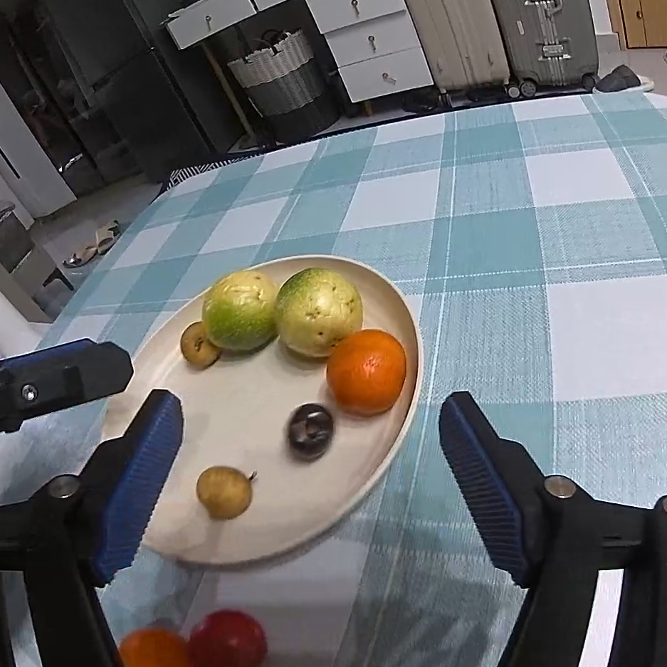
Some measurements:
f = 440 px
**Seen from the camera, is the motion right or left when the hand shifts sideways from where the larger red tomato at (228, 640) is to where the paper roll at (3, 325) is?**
left

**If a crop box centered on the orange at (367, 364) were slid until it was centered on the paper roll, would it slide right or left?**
left

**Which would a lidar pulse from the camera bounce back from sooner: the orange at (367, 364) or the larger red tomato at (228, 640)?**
the larger red tomato

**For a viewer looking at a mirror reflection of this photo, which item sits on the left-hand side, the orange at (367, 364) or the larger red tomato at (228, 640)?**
the orange

